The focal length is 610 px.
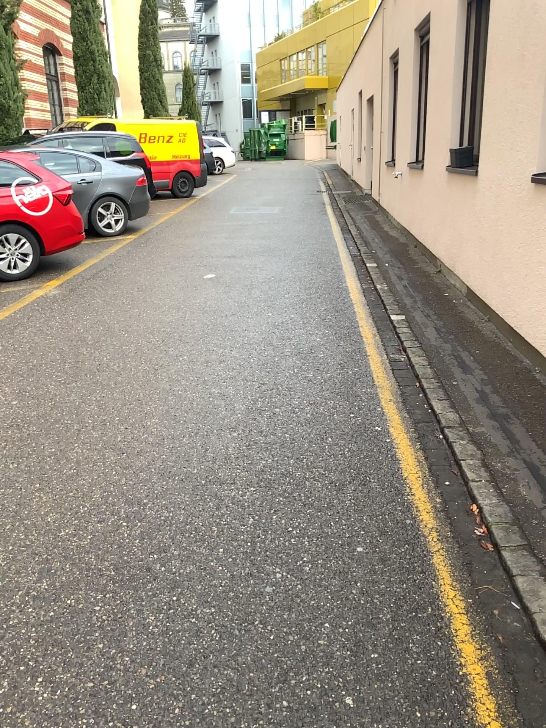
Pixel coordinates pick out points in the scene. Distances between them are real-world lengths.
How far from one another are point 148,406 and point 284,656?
79.5 inches

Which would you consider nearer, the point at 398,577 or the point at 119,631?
the point at 119,631

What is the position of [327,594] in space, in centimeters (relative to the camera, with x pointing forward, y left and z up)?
(215, -20, -85)

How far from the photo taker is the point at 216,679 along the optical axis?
1.81m

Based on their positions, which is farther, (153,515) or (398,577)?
(153,515)

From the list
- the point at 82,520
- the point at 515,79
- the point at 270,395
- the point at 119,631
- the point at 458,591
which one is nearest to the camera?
the point at 119,631

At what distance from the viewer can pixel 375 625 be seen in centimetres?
201

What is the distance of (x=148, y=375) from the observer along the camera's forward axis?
4.11 meters

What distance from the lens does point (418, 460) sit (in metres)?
3.02

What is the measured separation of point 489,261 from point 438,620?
10.9 feet

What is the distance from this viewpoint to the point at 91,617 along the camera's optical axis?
2047 millimetres

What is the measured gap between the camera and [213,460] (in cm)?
303

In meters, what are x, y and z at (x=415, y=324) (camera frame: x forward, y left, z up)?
(4.97, -1.18, 0.26)

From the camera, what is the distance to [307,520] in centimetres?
256

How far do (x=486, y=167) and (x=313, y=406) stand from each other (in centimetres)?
238

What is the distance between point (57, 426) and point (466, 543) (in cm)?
224

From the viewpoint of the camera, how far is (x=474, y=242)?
192 inches

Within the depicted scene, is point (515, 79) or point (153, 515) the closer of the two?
point (153, 515)

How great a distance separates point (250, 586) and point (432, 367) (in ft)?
7.81

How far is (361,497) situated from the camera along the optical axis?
2.72 meters

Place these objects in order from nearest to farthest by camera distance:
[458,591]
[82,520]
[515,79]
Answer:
[458,591], [82,520], [515,79]

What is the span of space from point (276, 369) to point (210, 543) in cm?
191

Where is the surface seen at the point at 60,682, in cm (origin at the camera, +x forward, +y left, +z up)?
(181, 63, -98)
